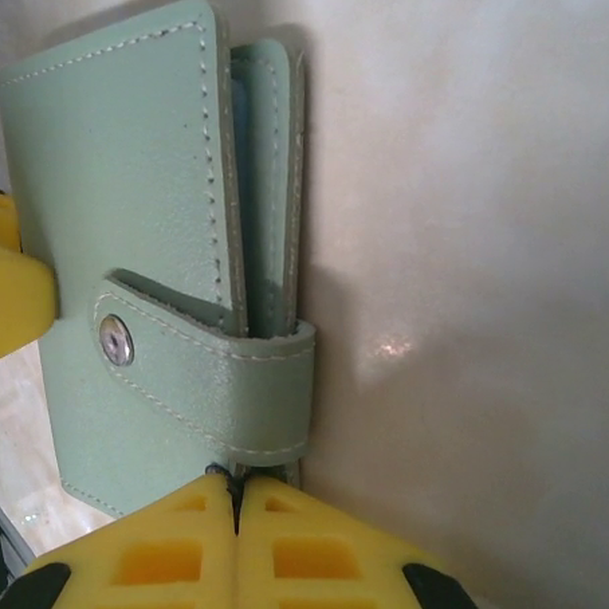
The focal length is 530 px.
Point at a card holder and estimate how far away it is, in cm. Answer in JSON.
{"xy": [153, 138], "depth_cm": 8.4}
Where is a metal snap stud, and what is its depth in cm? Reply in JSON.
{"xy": [116, 337], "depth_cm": 9.8}
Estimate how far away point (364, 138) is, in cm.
7.0
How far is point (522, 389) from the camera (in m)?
0.063
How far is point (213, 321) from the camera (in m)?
0.085
